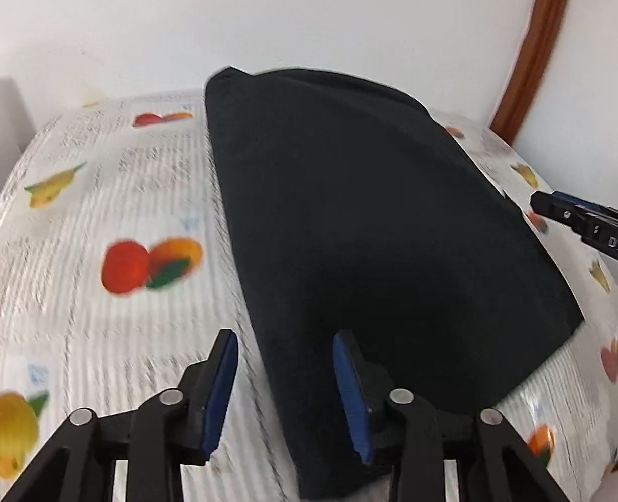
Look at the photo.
(1) Say which is more distant from the camera: point (67, 306) or point (400, 424). Answer in JSON.
Solution: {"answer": "point (67, 306)"}
(2) Please report the distance between the lens and point (307, 43). (Unit: millimeters) Answer in JSON.
Solution: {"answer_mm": 443}
(3) Give an estimate of the distance between point (40, 334) and point (124, 416). (Unit: millimeters) Answer in JSON.
Solution: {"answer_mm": 157}
(4) depth of point (389, 4)
(Unit: millimeters) Answer in JSON.
Solution: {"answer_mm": 414}
